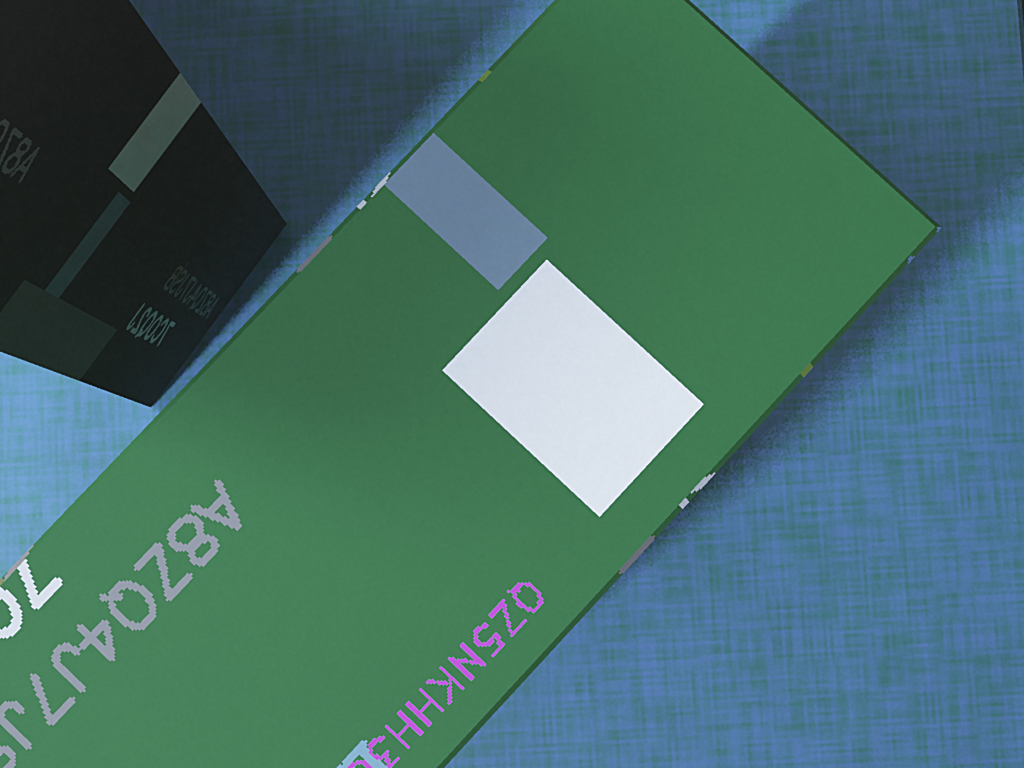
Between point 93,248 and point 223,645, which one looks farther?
point 93,248

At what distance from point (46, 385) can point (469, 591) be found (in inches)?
9.92

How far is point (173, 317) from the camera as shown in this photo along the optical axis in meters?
0.403

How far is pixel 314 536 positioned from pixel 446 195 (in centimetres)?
5.1

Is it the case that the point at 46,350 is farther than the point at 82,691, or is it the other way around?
the point at 46,350

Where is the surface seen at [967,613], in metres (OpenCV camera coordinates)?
(0.122, 0.061, 0.436)

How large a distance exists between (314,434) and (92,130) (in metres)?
0.089

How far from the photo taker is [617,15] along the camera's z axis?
23.0 cm

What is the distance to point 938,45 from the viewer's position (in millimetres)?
451

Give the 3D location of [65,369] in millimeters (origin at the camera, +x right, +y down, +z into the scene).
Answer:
(-97, -3, 353)

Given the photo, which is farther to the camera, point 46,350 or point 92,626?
point 46,350

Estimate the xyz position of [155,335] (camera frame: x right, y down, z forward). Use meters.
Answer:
(-0.087, -0.012, 0.399)

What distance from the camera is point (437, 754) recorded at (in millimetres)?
220

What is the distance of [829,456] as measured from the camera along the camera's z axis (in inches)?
17.33

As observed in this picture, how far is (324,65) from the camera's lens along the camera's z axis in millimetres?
450

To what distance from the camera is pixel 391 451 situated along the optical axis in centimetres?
22.4

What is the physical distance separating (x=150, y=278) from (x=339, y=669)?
0.551 feet

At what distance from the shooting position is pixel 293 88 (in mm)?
450

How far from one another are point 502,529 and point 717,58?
0.073m

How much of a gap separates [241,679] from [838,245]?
10.1 centimetres

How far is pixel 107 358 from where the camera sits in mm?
375
